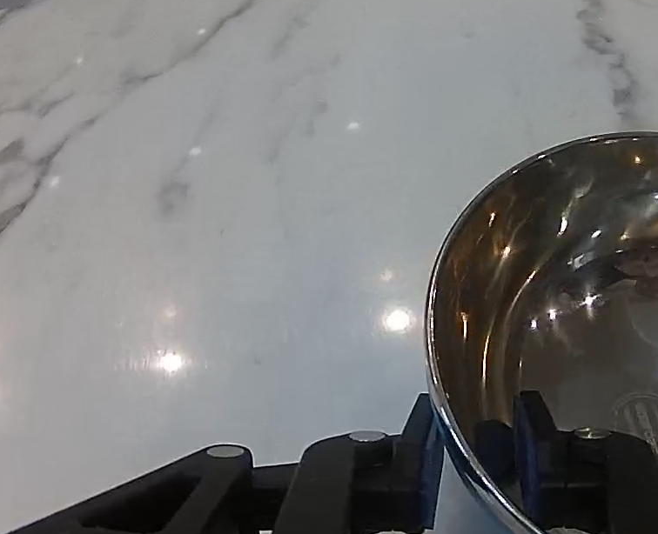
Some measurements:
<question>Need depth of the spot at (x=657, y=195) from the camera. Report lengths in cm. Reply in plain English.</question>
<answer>In camera coordinates, the spot at (x=657, y=195) has a depth of 15.9 cm.</answer>
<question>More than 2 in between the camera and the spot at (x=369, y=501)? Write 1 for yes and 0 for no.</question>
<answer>1</answer>
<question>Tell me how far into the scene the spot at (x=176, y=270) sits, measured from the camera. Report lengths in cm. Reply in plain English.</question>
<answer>The spot at (x=176, y=270) has a depth from the camera of 24.5 cm.</answer>
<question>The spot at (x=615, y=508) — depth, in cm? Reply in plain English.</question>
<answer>The spot at (x=615, y=508) appears at a camera distance of 7.4 cm.</answer>
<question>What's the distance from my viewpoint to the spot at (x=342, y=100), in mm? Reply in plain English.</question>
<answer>The distance between the lens and the spot at (x=342, y=100) is 300 mm.</answer>
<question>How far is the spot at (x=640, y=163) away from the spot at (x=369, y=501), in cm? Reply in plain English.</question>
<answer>Between the spot at (x=640, y=163) and the spot at (x=369, y=501), the distance is 11.8 cm.</answer>
